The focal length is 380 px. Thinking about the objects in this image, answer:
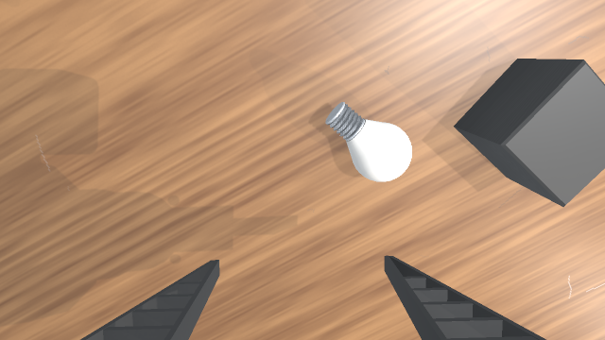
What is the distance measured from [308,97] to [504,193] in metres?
0.127

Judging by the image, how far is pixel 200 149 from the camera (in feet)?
0.646

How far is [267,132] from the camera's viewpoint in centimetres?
19.7

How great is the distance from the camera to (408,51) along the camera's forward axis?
0.191 m

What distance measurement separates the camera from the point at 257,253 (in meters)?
0.217

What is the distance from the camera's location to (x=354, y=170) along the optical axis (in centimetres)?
20.7

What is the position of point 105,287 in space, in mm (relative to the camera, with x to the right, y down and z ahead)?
(-113, 67, 216)

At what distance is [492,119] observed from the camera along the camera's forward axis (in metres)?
0.178

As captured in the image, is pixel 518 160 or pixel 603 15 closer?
pixel 518 160

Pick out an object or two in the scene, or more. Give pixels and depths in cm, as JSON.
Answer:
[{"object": "bulb", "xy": [372, 144], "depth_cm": 17.6}, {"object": "block", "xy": [542, 126], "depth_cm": 15.9}]

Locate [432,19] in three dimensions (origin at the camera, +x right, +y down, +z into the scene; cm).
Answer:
(6.4, -7.5, 18.7)

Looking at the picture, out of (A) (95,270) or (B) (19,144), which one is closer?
(B) (19,144)

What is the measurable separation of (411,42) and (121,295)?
212 mm

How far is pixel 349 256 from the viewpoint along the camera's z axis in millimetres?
222

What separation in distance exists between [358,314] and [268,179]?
0.105 metres

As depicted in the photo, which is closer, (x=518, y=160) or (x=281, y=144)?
(x=518, y=160)

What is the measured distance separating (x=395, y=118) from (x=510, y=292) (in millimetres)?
139

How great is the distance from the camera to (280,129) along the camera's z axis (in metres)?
0.197
